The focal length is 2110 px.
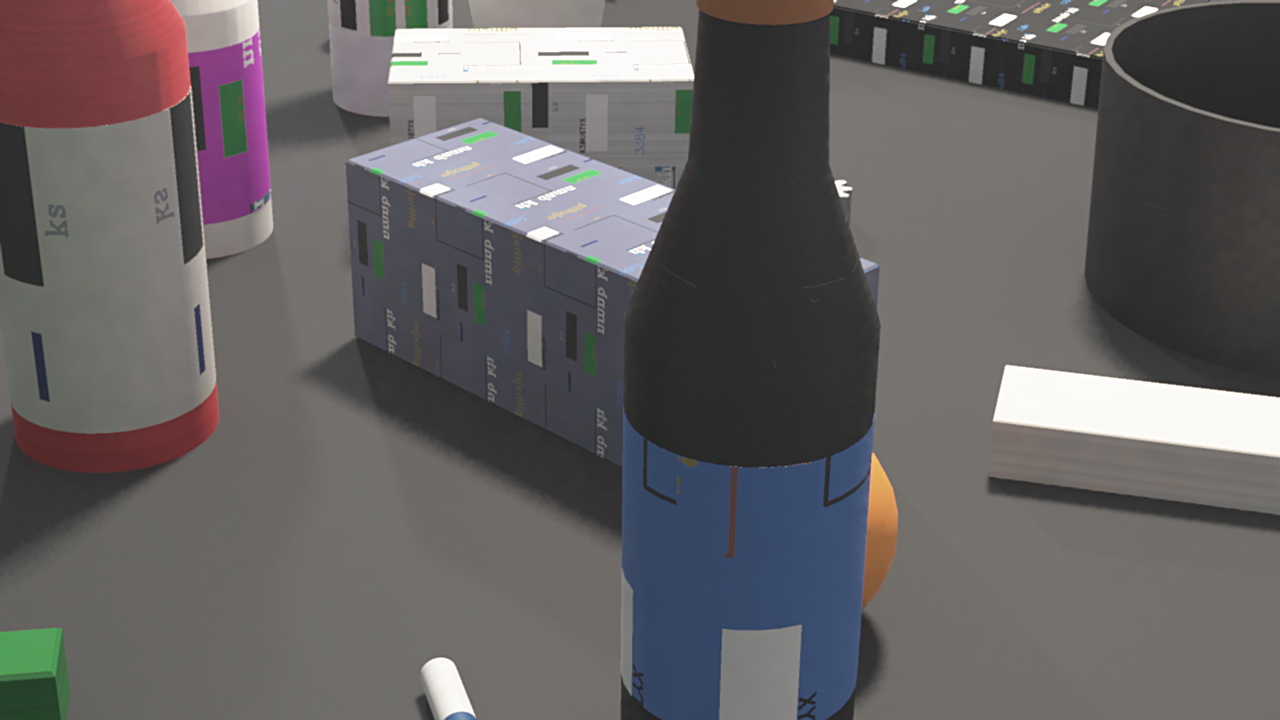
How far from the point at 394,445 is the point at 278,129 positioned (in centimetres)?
32.3

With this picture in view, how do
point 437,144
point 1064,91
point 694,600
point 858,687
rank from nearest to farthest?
point 694,600
point 858,687
point 437,144
point 1064,91

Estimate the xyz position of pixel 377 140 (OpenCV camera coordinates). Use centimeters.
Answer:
(-12.3, -10.3, 99.0)

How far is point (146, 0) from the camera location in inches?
25.90

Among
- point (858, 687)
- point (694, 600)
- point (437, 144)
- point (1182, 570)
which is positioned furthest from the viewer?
point (437, 144)

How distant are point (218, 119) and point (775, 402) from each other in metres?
0.434

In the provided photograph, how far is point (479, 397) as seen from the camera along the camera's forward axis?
0.756m

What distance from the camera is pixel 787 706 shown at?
0.509 metres

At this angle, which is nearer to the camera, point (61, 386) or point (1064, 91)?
point (61, 386)

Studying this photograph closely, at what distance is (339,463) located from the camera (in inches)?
28.02

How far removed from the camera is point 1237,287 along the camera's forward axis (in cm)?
77.0

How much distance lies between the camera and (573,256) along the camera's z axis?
69.4 cm

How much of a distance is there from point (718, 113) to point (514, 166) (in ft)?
1.020

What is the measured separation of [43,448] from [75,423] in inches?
0.72

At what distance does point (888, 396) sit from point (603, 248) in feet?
0.427

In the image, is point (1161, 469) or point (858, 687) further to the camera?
point (1161, 469)

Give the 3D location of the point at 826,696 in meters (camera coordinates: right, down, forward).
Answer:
(0.045, 0.082, 0.515)

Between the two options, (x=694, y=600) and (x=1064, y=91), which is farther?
(x=1064, y=91)

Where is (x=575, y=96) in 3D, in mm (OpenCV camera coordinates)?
(-26, -107, 859)

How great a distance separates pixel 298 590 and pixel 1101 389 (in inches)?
10.99

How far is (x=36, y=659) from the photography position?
0.566 m

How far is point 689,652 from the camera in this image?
19.81 inches

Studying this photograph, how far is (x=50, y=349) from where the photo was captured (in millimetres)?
685
